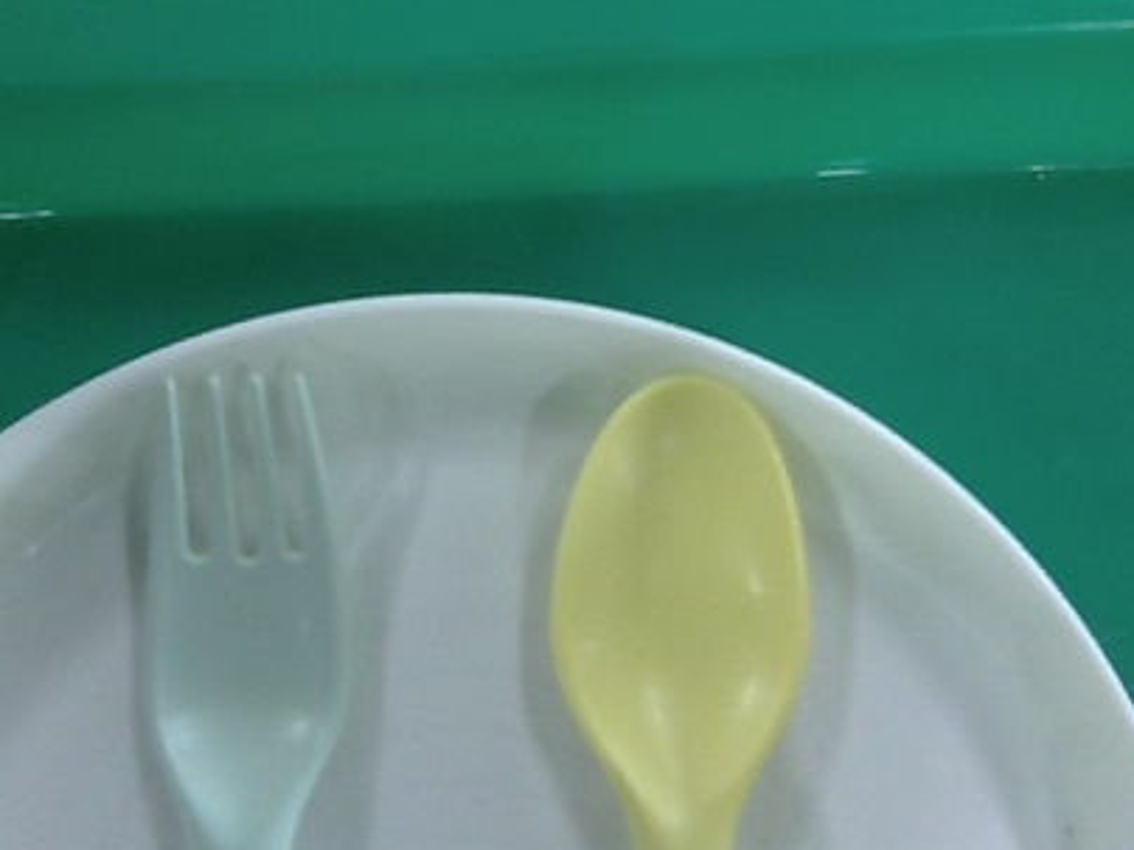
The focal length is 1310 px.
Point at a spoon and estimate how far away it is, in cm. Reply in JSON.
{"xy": [683, 590], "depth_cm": 16.7}
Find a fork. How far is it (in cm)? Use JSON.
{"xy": [242, 632], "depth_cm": 16.6}
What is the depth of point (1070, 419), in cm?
18.5
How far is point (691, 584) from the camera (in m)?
0.167
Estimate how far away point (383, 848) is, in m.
0.170
